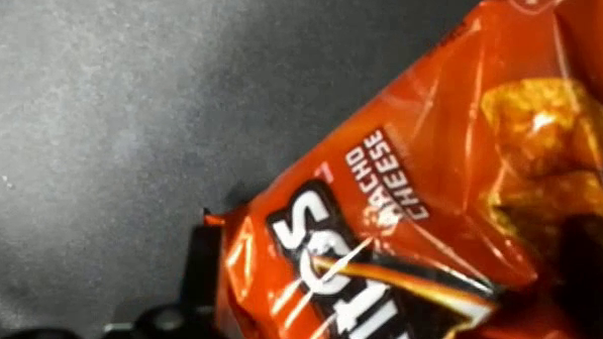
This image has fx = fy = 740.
* **which nearer pixel (13, 283) or pixel (237, 35):** Pixel (237, 35).
* **point-to-point distance pixel (13, 283)–pixel (78, 258):** 0.03m.
* **pixel (78, 258) range from camera:** 0.24m.
* **pixel (261, 110) distance from lens:** 0.21m.
* **distance from camera to pixel (68, 130):** 0.22m.
* **pixel (52, 207) depth:** 0.23m.
* **pixel (153, 246) depth:** 0.23m.
* **distance pixel (68, 130) to pixel (52, 207):** 0.03m.
